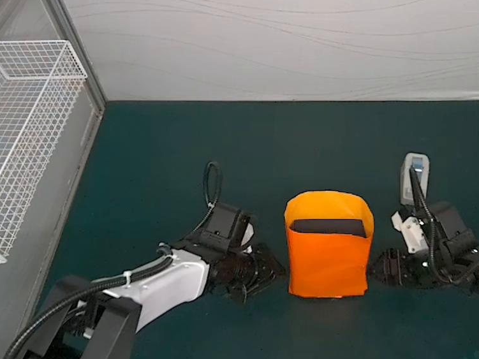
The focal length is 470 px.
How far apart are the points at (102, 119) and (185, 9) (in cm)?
39.4
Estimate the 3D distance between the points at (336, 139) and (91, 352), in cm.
83.5
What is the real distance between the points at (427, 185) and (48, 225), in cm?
85.2
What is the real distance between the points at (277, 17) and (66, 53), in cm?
47.7
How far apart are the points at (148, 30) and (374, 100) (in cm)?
60.5
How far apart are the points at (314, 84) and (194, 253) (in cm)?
66.8
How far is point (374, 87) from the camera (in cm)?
124.0
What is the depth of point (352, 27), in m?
1.10
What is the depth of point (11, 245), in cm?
61.7
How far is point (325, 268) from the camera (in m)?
0.84
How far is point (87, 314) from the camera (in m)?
0.49
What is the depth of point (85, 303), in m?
0.49
